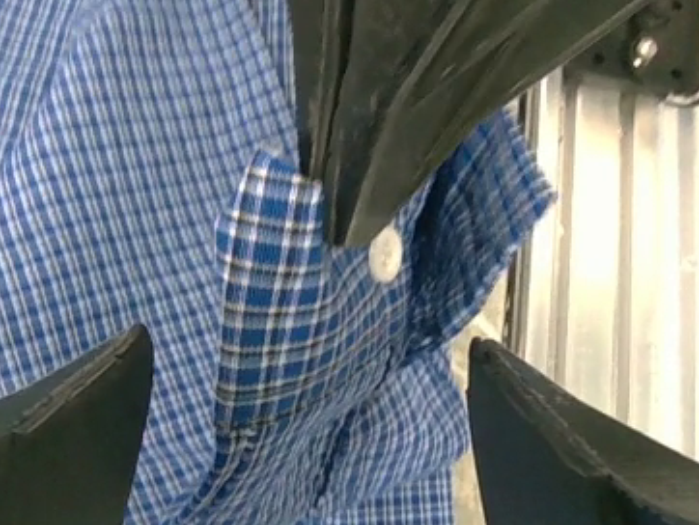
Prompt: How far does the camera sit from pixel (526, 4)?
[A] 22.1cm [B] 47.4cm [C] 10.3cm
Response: C

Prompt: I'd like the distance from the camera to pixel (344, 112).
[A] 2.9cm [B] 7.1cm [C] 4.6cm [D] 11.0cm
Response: D

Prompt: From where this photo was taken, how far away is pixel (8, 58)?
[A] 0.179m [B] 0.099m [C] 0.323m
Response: C

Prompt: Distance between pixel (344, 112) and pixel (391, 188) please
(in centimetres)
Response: 1.9cm.

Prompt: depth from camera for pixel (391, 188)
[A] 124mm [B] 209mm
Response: A

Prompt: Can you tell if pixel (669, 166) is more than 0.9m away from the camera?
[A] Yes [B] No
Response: B

